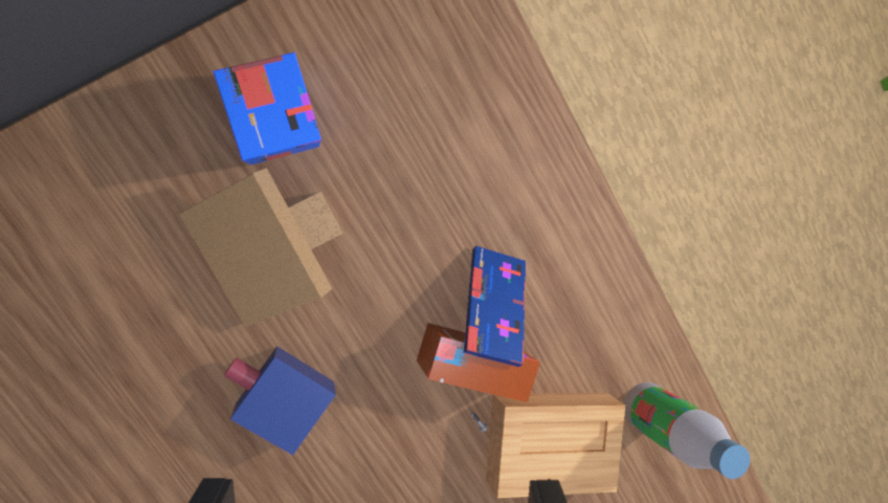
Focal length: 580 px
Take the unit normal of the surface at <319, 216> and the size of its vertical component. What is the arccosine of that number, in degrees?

0

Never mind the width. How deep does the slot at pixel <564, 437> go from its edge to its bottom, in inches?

0.2

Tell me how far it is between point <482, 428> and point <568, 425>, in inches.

3.3

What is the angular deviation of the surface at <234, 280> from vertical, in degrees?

55

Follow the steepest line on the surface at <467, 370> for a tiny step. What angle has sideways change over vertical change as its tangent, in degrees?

90

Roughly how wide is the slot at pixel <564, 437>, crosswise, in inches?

1.3

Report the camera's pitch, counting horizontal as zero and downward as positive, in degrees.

75

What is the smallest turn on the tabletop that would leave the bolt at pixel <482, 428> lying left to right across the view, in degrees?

54

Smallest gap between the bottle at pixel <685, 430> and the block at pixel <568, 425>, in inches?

0.8

